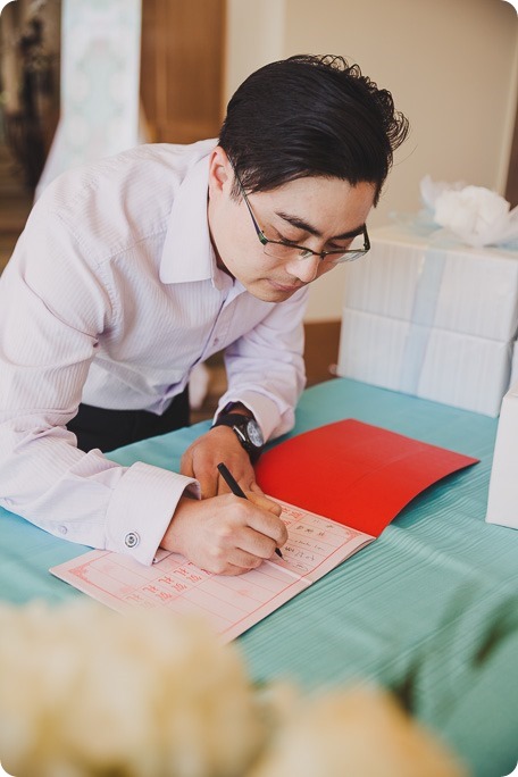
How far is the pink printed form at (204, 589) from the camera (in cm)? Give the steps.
Endpoints: (102, 603), (371, 536)
True span ≈ 31.8 cm
Span in the image = sqrt((371 - 102)^2 + (603 - 536)^2) = 277 px
Focal length ≈ 760 px
Depth = focal length * true span / span in the image = 760 * 31.8 / 277 = 87.2 cm
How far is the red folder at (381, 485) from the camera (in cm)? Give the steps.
Endpoints: (257, 474), (477, 460)
True span ≈ 34.4 cm
Span in the image = sqrt((477 - 257)^2 + (474 - 460)^2) = 220 px
Depth = focal length * true span / span in the image = 760 * 34.4 / 220 = 118.8 cm
